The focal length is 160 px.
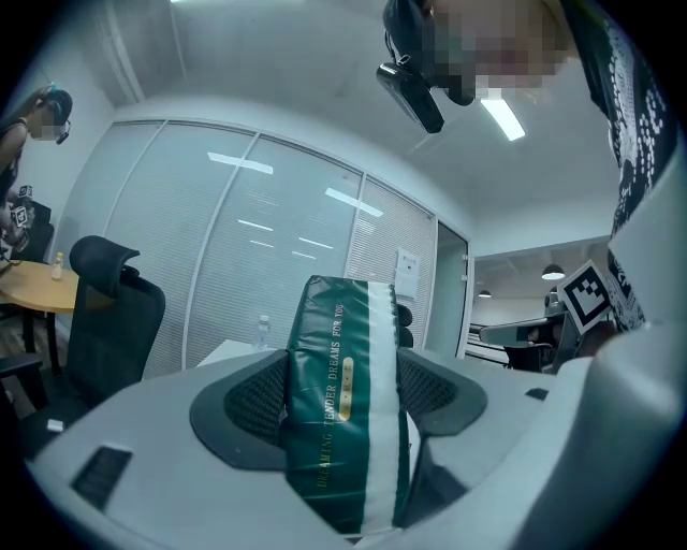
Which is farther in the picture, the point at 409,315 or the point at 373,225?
the point at 373,225

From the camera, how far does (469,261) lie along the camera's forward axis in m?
2.113

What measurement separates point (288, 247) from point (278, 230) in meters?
0.151

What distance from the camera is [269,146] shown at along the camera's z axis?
115.2 centimetres

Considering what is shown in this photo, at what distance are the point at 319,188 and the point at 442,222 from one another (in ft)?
5.368

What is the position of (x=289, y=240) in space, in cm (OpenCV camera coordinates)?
(-39.0, -25.2, 117.6)

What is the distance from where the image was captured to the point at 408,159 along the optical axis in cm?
177.5

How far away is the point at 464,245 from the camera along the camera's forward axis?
7.157ft

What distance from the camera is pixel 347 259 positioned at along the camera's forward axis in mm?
1332

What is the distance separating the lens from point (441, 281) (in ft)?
7.365

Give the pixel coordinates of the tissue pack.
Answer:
[346,413]

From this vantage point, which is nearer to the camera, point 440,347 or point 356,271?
point 356,271

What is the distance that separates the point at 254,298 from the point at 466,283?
2.679m

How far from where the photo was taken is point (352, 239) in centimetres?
136.4

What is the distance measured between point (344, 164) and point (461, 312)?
2.442m

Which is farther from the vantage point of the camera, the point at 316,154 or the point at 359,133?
the point at 359,133

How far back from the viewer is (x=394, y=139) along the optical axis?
1688 mm

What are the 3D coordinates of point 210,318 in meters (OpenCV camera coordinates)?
(-0.901, 0.313, 0.926)
